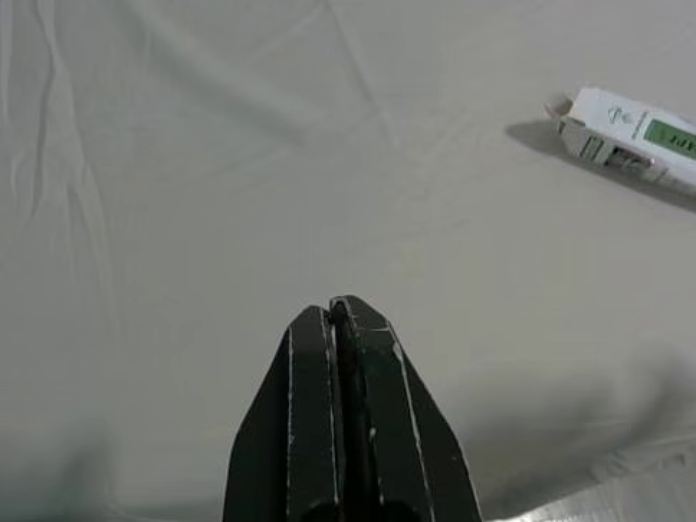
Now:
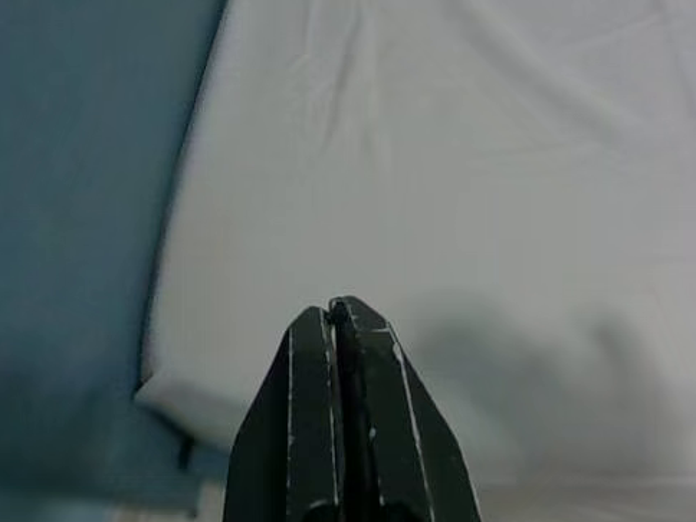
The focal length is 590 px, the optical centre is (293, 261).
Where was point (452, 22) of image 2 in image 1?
[142, 54]
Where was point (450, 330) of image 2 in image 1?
[189, 372]
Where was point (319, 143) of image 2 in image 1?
[30, 213]
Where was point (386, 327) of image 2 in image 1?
on the gripper
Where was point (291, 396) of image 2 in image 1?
on the gripper
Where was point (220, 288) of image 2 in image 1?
out of view
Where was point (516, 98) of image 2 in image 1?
[213, 118]
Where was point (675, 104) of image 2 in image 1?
[350, 90]
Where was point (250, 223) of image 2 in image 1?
out of view
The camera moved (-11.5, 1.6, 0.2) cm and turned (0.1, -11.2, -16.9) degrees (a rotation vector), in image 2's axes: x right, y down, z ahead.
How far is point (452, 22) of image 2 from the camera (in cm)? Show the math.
Match in image 1: (142, 54)
Lens distortion: small
Corrected for the turn = (142, 54) rotated by (-0.1, 11.2, 16.9) degrees = (323, 42)
Parallax in x = 323 − 452 = -129 px
Pixels from centre = 323 − 293 = 30 px
Depth = (focal length × move right − pixels from centre × move ahead) ÷ parallax = (590 × (-11.5) − 30 × 0.2) ÷ (-129) = (-6785 − 6) ÷ (-129) = -6791 ÷ (-129) = 52.6 cm
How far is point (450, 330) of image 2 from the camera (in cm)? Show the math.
Match in image 1: (189, 372)
Lens distortion: small
Corrected for the turn = (189, 372) rotated by (-0.1, 11.2, 16.9) degrees = (276, 353)
Parallax in x = 276 − 450 = -174 px
Pixels from centre = 276 − 293 = -17 px
Depth = (focal length × move right − pixels from centre × move ahead) ÷ parallax = (590 × (-11.5) − (-17) × 0.2) ÷ (-174) = (-6785 − (-3.4)) ÷ (-174) = -6781.6 ÷ (-174) = 39.0 cm
